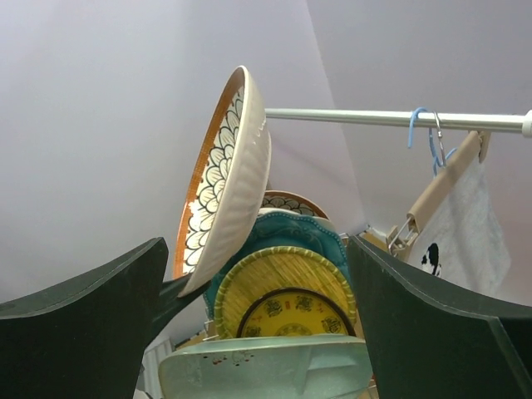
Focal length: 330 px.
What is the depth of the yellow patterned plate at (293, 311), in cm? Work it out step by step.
Actual size ≈ 12.1 cm
Edge pixels: (246, 312), (342, 311)
Size in pixels = √((342 - 246)² + (312 - 311)²) = 96 px
Distance = focal length × actual size / size in pixels = 330 × 12.1 / 96 = 41.6 cm
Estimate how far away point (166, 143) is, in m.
0.791
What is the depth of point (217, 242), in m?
0.204
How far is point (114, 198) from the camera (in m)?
0.785
